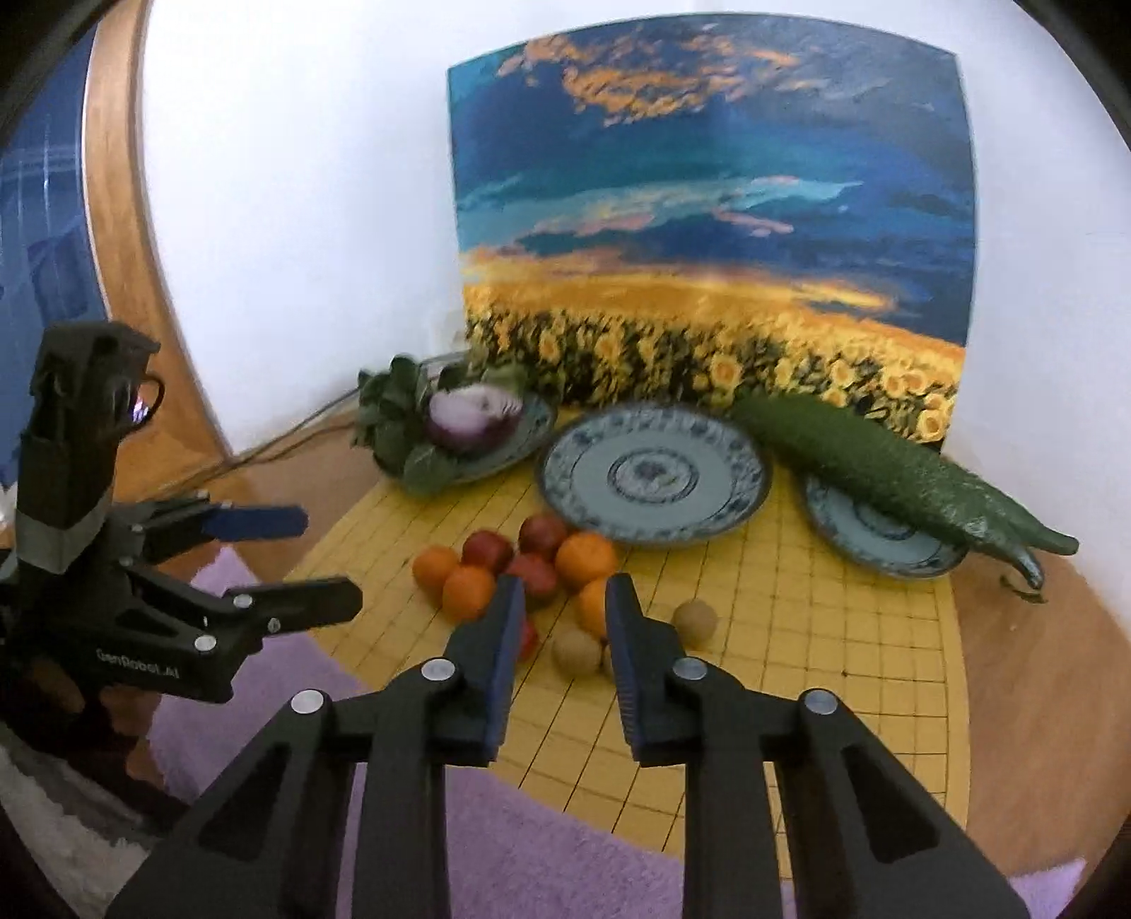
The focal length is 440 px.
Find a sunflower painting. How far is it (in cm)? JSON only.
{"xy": [697, 208], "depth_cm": 29.4}
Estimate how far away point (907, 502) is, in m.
0.218
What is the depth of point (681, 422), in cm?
37.2
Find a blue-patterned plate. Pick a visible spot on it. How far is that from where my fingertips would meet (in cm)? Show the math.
Where the fingertips would meet: pixel (570, 593), depth ≈ 12.9 cm
Blue-patterned plate: pixel (642, 473), depth ≈ 32.9 cm
Ahead = object depth - fingertip depth = 32.9 - 12.9 = 20.0 cm
Right of the fingertips ≈ 5.6 cm
Down from the fingertips ≈ -3.6 cm
Straight-line distance = √(ahead² + right² + down²) = √(20.0² + 5.6² + (-3.6)²) = 21.1 cm
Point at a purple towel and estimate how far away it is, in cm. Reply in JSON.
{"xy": [500, 828], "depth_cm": 13.9}
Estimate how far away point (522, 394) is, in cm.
41.5
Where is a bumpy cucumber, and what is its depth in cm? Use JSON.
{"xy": [905, 480], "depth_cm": 22.2}
